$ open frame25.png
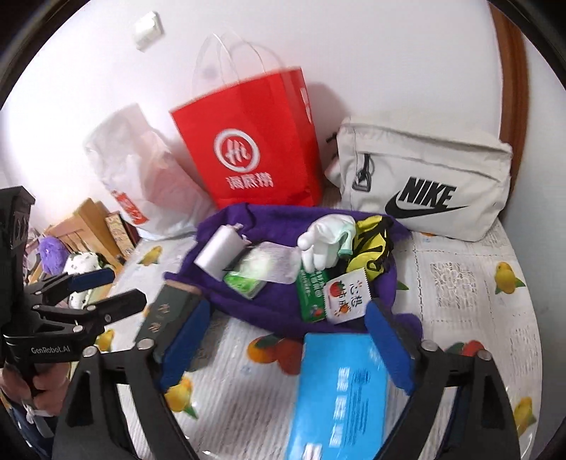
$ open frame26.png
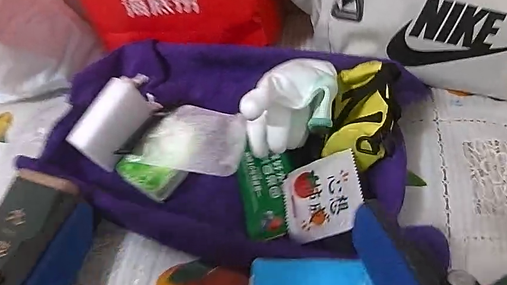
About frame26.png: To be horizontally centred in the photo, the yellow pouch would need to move left.
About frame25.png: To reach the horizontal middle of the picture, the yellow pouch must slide left.
